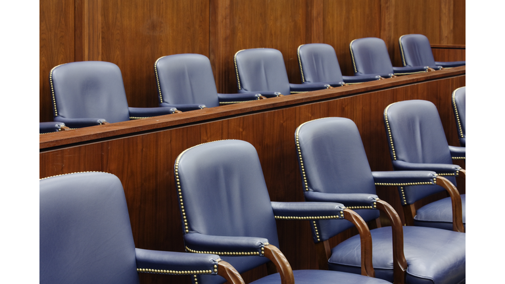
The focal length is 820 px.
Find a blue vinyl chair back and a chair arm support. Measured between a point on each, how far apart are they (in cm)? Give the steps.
Blue vinyl chair back: pixel (335, 165), depth: about 420.7 cm
Chair arm support: pixel (225, 244), depth: about 338.0 cm
Offset in the image plane: about 62.0 cm
Depth offset = 420.7 - 338.0 = 82.7 cm
Total distance = sqrt(offset in the image plane^2 + depth offset^2) = sqrt(62.0^2 + 82.7^2) = 103.4 cm
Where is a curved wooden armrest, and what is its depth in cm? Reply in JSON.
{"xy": [363, 242], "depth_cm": 373.6}
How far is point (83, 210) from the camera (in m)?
3.184
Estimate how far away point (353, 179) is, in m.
4.268
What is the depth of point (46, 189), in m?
3.076
